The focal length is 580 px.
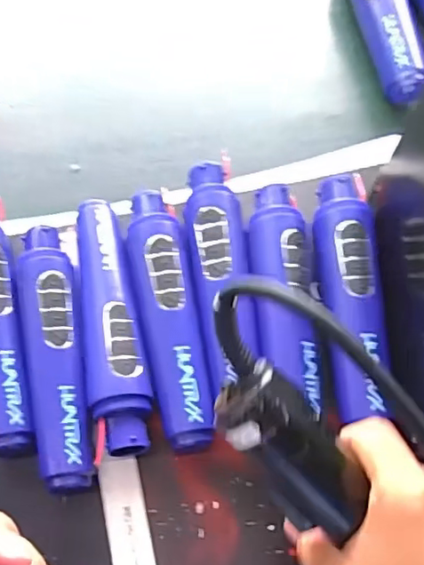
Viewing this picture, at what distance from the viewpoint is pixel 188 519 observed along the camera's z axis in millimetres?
331

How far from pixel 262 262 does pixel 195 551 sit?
0.609ft

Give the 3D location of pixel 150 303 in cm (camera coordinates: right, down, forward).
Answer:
(-3.9, 1.4, 36.2)

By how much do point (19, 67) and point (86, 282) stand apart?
250mm

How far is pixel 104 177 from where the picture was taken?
461 millimetres

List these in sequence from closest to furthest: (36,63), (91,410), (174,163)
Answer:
(91,410)
(174,163)
(36,63)

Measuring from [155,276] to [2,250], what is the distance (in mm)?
105

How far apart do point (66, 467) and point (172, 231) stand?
168 millimetres

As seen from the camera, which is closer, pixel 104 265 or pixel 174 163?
pixel 104 265

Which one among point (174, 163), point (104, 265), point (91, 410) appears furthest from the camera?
point (174, 163)

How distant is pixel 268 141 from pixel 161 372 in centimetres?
23.1

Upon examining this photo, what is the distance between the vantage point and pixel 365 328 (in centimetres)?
36.1

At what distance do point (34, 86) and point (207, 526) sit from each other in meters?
0.382

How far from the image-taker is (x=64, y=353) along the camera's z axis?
1.131 ft

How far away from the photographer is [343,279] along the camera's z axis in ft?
1.227

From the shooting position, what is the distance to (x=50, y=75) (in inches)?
20.22

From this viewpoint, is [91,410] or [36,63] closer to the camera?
[91,410]

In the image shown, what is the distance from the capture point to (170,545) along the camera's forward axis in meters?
0.322

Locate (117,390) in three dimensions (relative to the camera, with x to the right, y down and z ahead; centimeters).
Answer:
(-5.7, 6.5, 33.9)

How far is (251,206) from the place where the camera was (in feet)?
1.338

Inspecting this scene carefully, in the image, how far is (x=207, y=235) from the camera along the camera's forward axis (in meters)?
0.385

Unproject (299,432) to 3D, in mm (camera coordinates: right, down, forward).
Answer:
(38, 67, 252)
